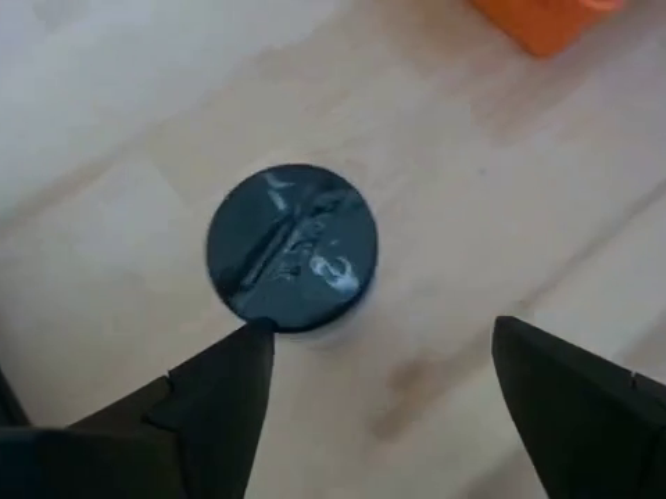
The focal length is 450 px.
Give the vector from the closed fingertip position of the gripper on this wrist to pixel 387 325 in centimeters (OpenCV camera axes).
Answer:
(1.5, 1.6, 10.5)

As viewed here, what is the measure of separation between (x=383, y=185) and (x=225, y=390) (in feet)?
0.560

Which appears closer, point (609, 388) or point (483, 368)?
point (609, 388)

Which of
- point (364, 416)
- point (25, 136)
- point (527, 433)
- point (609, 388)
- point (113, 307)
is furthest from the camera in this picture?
point (25, 136)

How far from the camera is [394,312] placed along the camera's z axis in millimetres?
215

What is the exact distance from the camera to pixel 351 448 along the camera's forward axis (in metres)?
0.204

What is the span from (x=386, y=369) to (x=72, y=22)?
0.870 ft

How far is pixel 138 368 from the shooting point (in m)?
0.219

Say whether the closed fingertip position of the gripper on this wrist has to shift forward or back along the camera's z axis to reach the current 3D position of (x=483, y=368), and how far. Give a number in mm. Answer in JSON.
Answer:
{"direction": "forward", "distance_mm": 98}

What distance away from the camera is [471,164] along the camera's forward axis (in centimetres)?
22.8

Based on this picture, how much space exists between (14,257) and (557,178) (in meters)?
0.283

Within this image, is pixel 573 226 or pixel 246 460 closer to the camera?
pixel 246 460

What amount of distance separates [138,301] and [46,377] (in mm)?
58

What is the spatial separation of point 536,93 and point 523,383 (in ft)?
0.632

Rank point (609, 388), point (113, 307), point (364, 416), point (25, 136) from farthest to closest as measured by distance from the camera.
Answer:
point (25, 136) > point (113, 307) > point (364, 416) > point (609, 388)

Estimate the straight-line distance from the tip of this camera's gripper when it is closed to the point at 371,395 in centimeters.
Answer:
11.0

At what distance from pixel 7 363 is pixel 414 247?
0.693 ft

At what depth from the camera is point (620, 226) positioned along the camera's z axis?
0.216m

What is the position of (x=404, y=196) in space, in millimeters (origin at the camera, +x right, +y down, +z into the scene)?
(36, -27, 227)

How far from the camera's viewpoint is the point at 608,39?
0.778ft

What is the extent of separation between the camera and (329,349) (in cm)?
21.4

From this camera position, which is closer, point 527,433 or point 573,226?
point 527,433

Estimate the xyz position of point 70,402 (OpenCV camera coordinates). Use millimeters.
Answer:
(-128, 75, 217)

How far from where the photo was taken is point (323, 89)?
24.3 centimetres

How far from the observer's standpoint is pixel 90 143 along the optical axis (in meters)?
0.247

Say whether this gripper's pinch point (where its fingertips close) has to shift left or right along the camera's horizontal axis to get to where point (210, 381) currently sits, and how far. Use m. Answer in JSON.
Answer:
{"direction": "left", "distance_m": 0.031}

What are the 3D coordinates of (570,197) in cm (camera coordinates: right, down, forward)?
(11.8, -2.6, 22.1)
